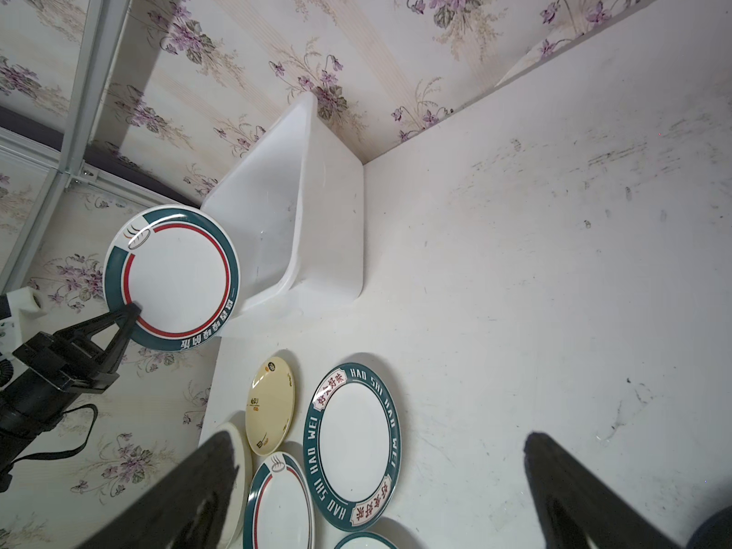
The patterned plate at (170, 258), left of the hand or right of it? left
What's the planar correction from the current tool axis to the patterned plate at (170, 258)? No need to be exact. left 11 inches, then down 3 inches
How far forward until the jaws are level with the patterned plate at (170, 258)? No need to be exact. 12 inches
